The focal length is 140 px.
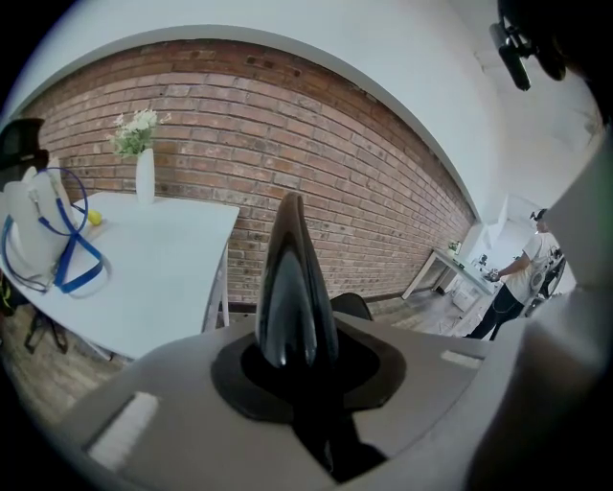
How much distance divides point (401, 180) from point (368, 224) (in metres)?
0.355

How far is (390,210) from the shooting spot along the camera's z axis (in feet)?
2.802

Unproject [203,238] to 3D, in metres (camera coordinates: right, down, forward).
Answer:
(-0.262, -0.010, 0.327)

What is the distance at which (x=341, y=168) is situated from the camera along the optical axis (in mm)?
636

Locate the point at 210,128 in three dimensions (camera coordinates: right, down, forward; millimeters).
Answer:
(-363, -434, 405)

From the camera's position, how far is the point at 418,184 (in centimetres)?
81.7

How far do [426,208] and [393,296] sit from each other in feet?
3.559

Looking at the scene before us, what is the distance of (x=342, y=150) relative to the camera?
1.944 ft

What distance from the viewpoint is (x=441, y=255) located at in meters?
1.221

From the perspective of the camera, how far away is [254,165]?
52.9 cm

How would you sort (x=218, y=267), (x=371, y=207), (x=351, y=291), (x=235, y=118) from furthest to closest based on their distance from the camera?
(x=351, y=291) → (x=371, y=207) → (x=235, y=118) → (x=218, y=267)

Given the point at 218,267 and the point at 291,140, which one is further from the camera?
the point at 291,140

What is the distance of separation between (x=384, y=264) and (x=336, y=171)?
2.882ft

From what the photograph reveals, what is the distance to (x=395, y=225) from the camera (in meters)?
0.935

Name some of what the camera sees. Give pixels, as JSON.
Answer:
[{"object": "white vase", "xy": [145, 175]}]

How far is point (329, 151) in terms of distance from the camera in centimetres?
58.3

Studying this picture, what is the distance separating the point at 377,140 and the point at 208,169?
799 mm

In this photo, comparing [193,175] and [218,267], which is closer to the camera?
[218,267]
